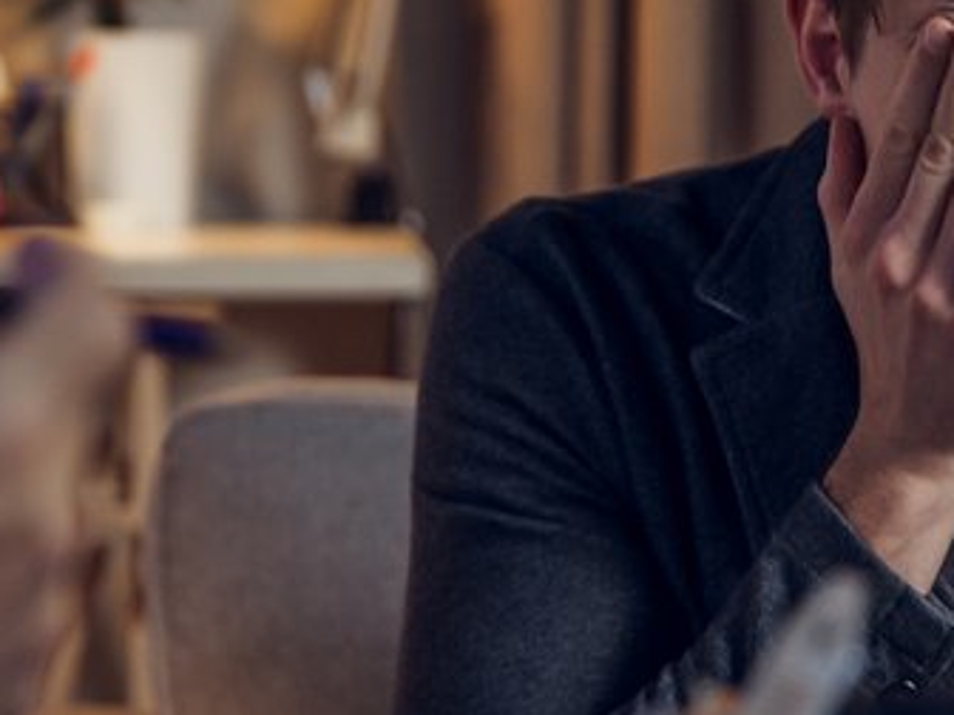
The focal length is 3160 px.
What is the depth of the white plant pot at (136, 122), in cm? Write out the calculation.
Edges: (133, 28), (133, 240)
Actual size ≈ 20.4 cm
Apparent size = 240 - 28 = 212 px
Depth = focal length * actual size / apparent size = 3160 * 20.4 / 212 = 304.1 cm
